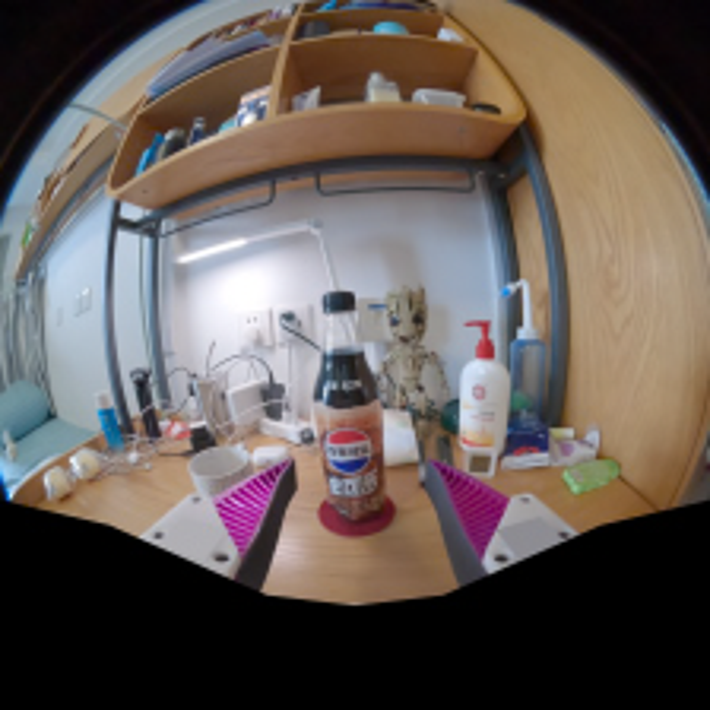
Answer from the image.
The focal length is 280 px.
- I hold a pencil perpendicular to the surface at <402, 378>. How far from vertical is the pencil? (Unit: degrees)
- 84 deg
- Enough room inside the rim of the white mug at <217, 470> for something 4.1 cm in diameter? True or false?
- true
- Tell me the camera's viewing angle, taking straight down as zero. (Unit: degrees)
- 80 deg
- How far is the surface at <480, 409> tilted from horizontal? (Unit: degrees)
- 88 deg
